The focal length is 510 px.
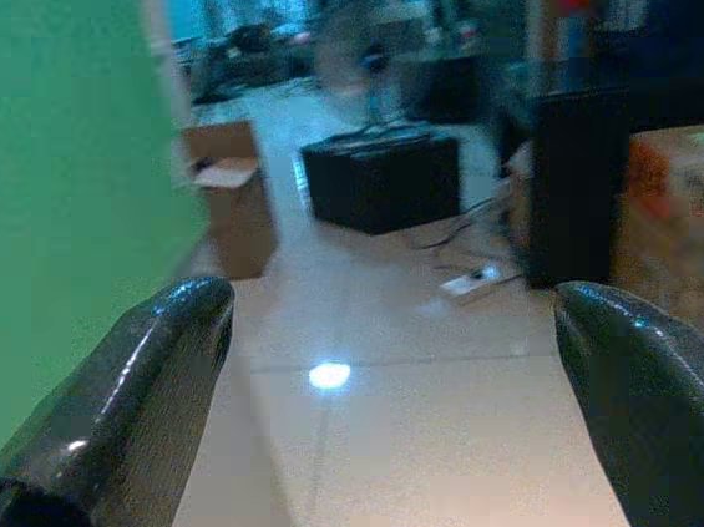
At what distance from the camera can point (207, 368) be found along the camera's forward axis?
0.089 metres

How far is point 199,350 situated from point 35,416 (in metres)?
0.026

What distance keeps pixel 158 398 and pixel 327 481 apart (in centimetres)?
91.5

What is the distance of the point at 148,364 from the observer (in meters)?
0.070

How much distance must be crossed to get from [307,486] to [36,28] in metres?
0.805

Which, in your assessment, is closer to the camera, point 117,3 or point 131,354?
point 131,354

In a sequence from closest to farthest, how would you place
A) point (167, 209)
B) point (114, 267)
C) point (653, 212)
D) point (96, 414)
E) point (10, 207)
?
1. point (96, 414)
2. point (10, 207)
3. point (114, 267)
4. point (167, 209)
5. point (653, 212)

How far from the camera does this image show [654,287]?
1.012 metres

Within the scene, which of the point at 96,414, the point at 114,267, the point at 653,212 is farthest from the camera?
the point at 653,212

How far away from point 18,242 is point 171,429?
276 mm

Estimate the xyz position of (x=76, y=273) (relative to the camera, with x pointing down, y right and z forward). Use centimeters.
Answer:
(0.7, -18.3, 33.8)

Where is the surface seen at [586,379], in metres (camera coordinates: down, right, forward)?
(0.020, 0.041, 0.089)

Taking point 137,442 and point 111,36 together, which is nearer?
point 137,442

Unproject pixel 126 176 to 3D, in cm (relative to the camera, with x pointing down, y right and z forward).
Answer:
(-6.9, -17.9, 40.3)

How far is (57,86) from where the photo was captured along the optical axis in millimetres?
337

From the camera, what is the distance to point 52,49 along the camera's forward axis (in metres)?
0.335

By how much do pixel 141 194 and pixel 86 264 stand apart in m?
0.095

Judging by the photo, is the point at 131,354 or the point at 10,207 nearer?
the point at 131,354

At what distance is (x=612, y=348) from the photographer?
0.262ft

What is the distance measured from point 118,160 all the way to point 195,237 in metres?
0.127

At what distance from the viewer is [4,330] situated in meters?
0.279

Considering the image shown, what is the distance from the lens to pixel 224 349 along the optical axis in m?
0.102

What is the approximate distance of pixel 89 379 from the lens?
6.6 centimetres
